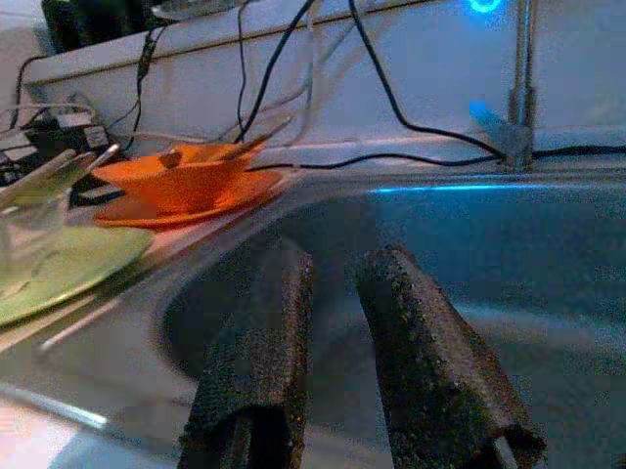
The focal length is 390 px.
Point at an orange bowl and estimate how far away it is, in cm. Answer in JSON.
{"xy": [188, 188], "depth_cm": 41.9}
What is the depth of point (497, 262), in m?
0.43
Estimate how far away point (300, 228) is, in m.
0.44
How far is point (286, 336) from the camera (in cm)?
6.5
